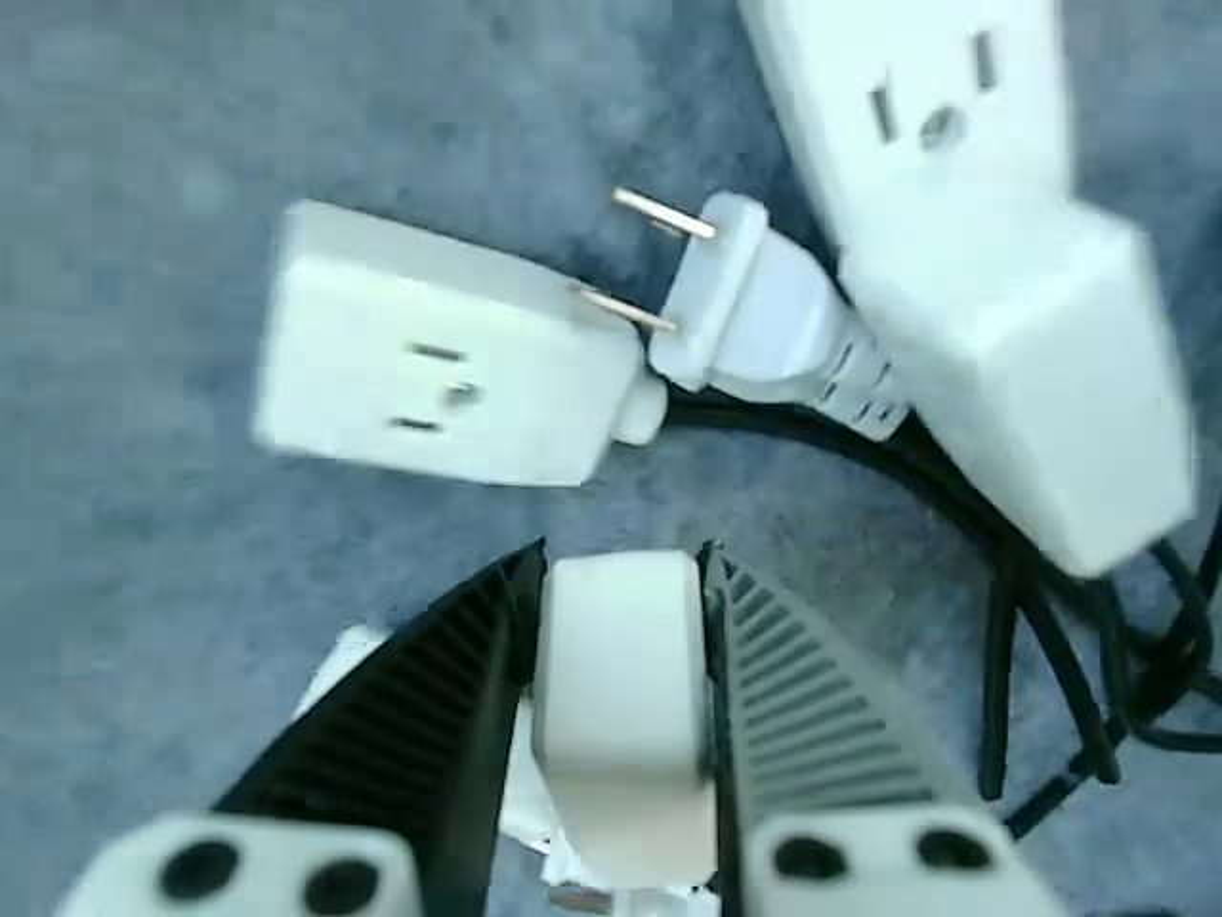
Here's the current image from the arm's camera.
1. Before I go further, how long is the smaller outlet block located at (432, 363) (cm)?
5.6
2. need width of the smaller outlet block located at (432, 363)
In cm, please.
3.2
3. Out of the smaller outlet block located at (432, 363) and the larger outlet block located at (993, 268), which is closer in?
larger outlet block
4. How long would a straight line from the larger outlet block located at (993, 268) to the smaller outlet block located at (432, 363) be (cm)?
6.6
